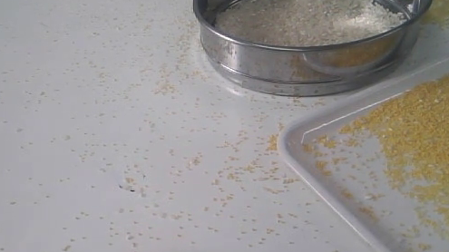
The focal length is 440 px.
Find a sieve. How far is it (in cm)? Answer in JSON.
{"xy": [314, 28], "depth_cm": 42.9}
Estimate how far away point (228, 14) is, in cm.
46.8
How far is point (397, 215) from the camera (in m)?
0.275
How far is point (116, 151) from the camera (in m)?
0.357
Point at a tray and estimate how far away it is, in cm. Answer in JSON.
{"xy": [360, 201], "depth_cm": 28.7}
